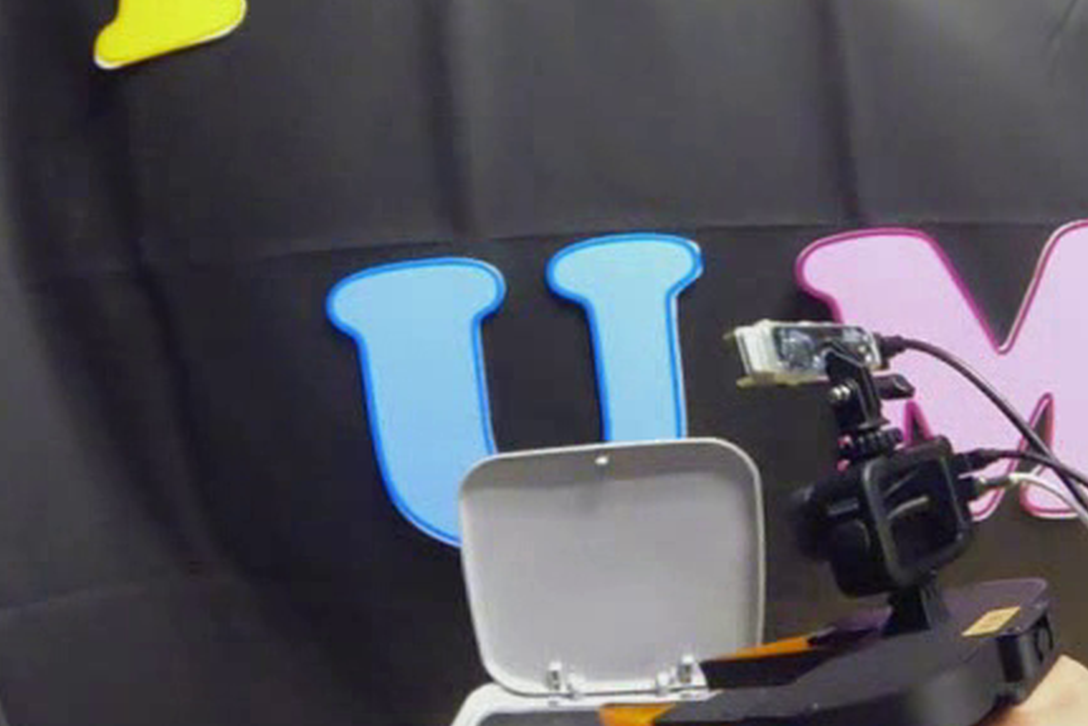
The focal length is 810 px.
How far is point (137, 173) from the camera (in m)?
0.726
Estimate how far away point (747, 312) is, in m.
0.685
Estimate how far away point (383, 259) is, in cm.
72.2
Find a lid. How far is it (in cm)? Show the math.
Pixel: (605, 527)
Opposite edges: (465, 577), (763, 558)
Apparent size = √((763 − 465)² + (577 − 558)²) = 299 px
Physical size ≈ 20.1 cm
Distance from the camera = focal length × physical size ÷ apparent size = 810 × 20.1 ÷ 299 = 54.5 cm
